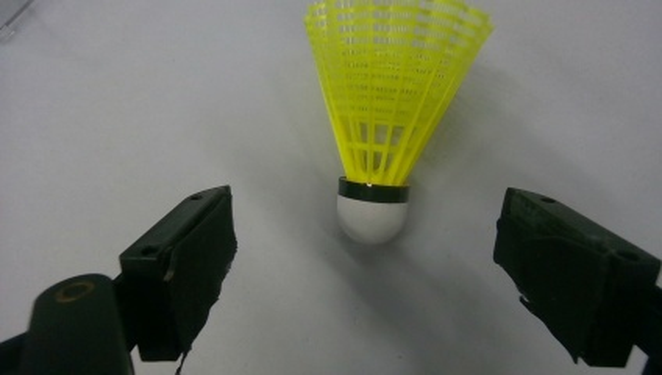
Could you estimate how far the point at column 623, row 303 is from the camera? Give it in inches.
2.5 inches

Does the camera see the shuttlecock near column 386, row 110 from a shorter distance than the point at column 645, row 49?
yes

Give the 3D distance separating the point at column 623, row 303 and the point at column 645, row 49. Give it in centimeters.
13.6 centimeters

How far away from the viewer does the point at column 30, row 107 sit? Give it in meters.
0.170 meters

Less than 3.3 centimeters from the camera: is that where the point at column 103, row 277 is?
no

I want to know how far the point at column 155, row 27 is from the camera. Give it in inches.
6.6 inches

